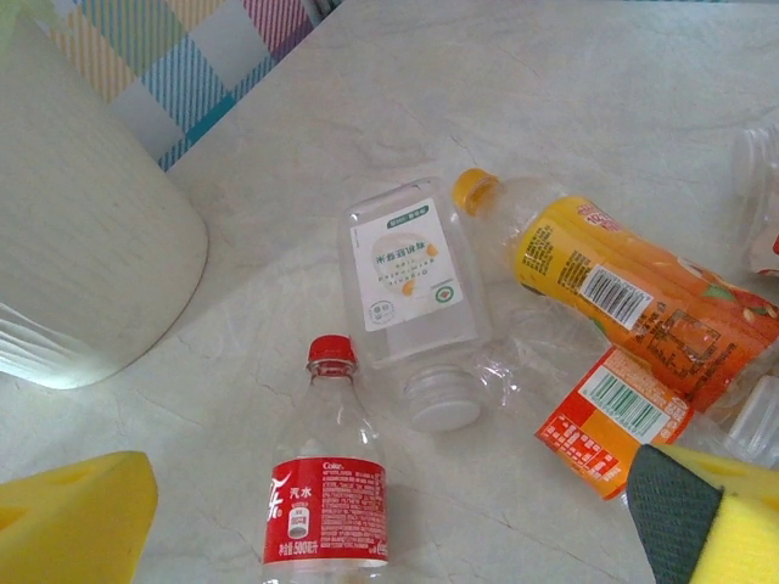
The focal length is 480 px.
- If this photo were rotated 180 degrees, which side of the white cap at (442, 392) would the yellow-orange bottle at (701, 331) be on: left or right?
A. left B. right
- A.
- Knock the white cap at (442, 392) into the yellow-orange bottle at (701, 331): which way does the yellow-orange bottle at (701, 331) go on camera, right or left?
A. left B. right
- B.
